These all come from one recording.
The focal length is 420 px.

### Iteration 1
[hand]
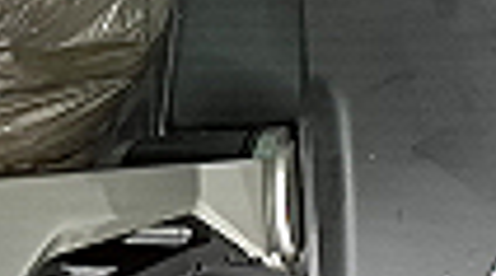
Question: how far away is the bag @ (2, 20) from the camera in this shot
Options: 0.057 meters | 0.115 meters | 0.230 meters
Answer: 0.230 meters

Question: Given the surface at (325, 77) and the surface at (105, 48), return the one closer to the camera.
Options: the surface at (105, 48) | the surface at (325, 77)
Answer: the surface at (105, 48)

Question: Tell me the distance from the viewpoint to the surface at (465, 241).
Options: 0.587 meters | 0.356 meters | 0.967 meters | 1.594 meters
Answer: 0.356 meters

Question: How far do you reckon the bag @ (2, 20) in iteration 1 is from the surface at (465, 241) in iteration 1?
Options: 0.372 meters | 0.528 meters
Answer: 0.372 meters


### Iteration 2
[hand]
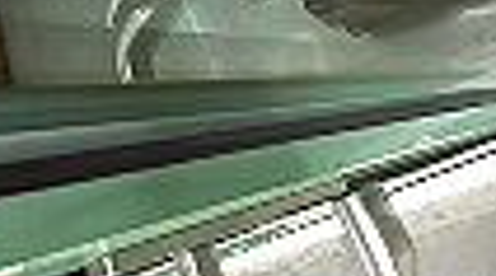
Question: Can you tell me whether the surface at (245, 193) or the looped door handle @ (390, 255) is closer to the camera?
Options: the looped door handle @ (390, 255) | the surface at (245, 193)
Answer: the looped door handle @ (390, 255)

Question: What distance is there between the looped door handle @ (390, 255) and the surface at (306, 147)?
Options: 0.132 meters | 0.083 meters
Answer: 0.083 meters

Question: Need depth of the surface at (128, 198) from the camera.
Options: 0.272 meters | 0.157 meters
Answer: 0.157 meters

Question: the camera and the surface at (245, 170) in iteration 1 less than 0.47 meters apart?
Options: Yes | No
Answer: Yes

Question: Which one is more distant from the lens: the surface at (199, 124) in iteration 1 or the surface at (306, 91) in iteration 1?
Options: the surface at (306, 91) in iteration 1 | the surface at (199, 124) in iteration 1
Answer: the surface at (199, 124) in iteration 1

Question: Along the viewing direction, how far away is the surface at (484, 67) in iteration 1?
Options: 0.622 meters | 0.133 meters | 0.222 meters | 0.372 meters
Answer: 0.372 meters

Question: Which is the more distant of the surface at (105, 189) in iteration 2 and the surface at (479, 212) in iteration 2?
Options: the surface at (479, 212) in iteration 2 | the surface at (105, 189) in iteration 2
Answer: the surface at (479, 212) in iteration 2

